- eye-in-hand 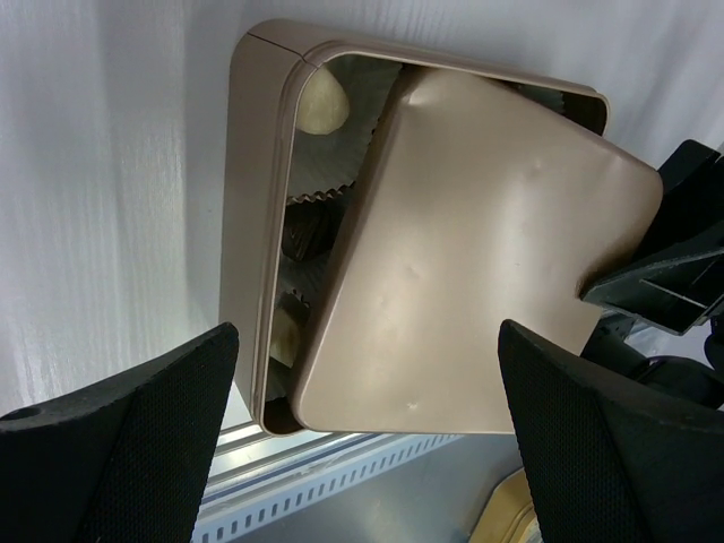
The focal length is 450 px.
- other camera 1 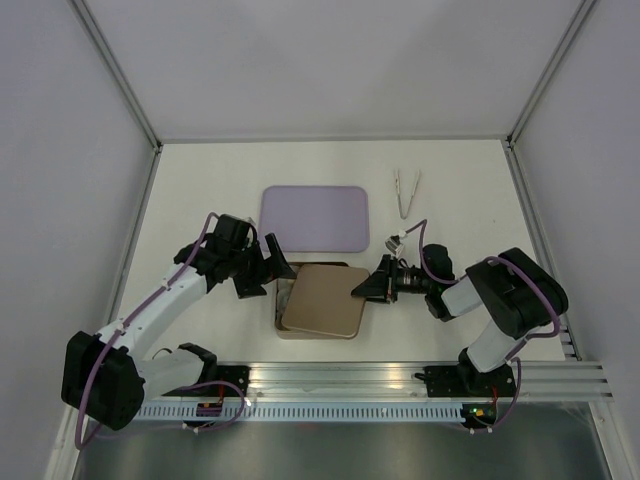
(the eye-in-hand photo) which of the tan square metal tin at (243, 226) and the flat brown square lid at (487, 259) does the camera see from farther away the flat brown square lid
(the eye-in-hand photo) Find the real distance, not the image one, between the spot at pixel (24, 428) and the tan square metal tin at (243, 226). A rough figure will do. 129 mm
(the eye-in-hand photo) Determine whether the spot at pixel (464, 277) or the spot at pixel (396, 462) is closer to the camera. the spot at pixel (464, 277)
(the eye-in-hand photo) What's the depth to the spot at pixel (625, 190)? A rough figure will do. 238 mm
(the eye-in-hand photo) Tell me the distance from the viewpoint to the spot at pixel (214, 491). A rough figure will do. 309 mm
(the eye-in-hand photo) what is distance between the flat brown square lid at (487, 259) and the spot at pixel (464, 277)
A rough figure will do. 15 mm
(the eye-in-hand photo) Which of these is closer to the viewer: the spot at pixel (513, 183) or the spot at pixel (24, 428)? the spot at pixel (24, 428)
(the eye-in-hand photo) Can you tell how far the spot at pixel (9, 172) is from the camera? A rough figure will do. 156 mm
